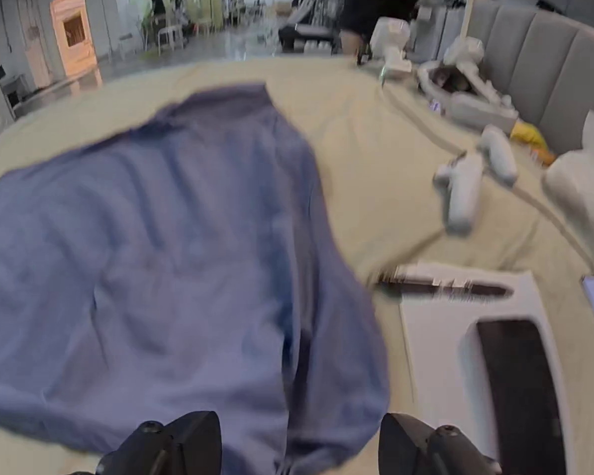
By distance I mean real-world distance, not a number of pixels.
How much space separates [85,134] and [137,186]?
33.0cm

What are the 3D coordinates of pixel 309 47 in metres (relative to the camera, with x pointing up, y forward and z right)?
(2.232, 2.866, 0.124)

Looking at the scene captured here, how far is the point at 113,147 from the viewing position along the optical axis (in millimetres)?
393

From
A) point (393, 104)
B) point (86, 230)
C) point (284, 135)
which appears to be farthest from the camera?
point (393, 104)

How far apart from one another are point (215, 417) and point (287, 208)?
18.7cm

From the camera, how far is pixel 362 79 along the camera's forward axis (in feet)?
2.134

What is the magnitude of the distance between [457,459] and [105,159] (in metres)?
0.503

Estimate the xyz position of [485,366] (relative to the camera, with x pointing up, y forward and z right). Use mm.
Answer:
(-85, 154, 133)

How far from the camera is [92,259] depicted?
0.231m

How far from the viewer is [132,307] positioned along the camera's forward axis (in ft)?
0.647

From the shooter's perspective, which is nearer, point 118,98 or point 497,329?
point 497,329

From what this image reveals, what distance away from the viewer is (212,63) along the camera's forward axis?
81.0 centimetres

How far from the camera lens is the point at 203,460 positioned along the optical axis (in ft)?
0.248

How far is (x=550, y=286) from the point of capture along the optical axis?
0.218 metres

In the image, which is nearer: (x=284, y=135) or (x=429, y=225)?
(x=429, y=225)

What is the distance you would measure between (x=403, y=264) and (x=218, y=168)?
23.6 cm

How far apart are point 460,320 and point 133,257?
0.948ft

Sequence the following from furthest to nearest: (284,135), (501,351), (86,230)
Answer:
(284,135) → (86,230) → (501,351)

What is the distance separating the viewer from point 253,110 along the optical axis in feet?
1.386

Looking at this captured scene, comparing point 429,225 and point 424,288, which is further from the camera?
point 429,225

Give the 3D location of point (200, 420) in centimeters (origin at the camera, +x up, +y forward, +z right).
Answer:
(-6.5, 8.4, -3.7)

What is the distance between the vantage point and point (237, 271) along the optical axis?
8.78 inches

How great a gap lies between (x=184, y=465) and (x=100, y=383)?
14.2 cm
